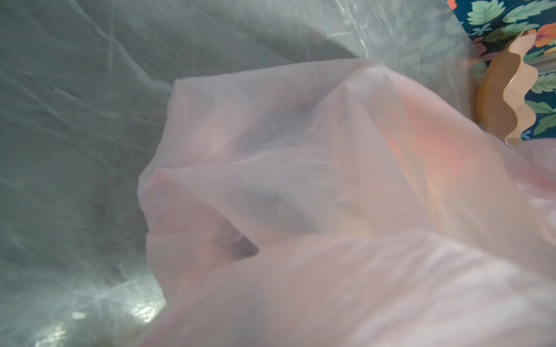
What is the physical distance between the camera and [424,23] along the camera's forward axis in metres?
0.29

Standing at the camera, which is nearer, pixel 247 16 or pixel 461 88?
pixel 247 16

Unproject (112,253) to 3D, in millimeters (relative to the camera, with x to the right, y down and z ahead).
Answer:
(-85, 40, 106)

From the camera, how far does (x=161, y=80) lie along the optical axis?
0.379 ft

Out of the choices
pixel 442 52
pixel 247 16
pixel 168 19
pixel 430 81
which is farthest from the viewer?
pixel 442 52

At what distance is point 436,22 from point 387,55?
173mm

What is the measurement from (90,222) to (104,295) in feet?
0.13

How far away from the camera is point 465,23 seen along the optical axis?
420mm

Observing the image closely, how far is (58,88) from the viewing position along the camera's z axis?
0.09 m

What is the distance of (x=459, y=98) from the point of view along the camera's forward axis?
1.264 feet

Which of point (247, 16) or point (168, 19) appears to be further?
point (247, 16)

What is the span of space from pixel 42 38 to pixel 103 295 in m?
0.12

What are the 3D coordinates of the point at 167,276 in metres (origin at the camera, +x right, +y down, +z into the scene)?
(-0.060, 0.057, 0.118)

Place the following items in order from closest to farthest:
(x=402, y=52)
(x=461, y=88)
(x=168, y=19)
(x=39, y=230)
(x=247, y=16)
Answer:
(x=39, y=230)
(x=168, y=19)
(x=247, y=16)
(x=402, y=52)
(x=461, y=88)

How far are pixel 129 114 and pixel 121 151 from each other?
0.064 feet

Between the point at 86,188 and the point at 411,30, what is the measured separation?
0.40 meters

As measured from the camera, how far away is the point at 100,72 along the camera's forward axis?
0.10 meters

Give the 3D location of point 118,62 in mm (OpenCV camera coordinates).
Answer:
(-80, -57, 105)

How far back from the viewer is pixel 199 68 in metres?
0.13

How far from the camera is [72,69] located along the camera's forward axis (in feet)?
0.31

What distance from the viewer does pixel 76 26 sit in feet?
0.32

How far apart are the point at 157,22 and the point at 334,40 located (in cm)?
15.8

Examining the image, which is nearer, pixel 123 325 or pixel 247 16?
pixel 123 325
